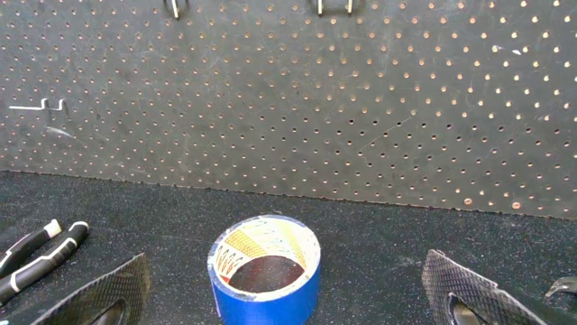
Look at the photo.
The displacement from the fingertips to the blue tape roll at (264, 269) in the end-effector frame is 0.02m to the left, 0.15m down and 0.13m forward.
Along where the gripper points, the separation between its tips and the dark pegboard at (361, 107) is 0.24m.
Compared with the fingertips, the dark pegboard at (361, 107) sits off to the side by 0.08m to the right.
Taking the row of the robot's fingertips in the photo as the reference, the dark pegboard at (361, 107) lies above it.
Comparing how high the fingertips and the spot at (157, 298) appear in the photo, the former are higher.
